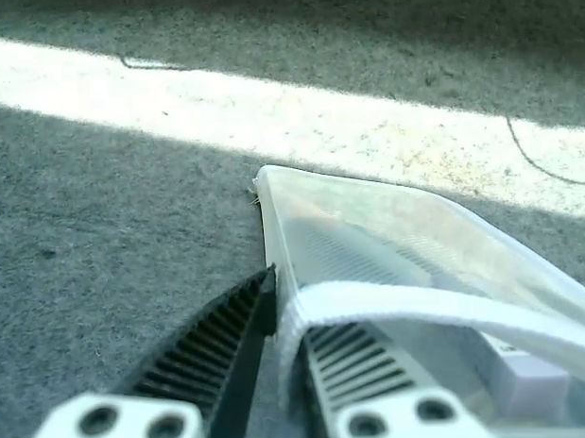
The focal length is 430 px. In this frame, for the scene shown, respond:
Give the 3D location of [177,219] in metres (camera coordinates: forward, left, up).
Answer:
(0.281, 0.076, 0.000)

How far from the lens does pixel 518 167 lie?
0.317m

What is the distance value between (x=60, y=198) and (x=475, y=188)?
0.284 metres

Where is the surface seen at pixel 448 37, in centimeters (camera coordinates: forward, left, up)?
(35.8, -13.0, 15.2)

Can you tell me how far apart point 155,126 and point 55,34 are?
11.5cm

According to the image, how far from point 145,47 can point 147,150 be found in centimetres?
9.1

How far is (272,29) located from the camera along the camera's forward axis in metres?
0.347

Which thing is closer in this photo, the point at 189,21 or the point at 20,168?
the point at 20,168

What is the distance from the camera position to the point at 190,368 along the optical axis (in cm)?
9.2

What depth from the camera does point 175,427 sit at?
0.243 feet

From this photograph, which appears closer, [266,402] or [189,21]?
[266,402]

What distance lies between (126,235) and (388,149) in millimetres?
192

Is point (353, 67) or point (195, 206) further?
point (353, 67)

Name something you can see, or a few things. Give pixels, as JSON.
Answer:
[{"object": "open pouch", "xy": [394, 235]}]

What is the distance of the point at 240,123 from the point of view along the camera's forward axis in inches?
12.29

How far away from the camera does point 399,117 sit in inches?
12.81

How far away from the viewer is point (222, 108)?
315 mm

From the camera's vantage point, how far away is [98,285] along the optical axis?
0.262 m
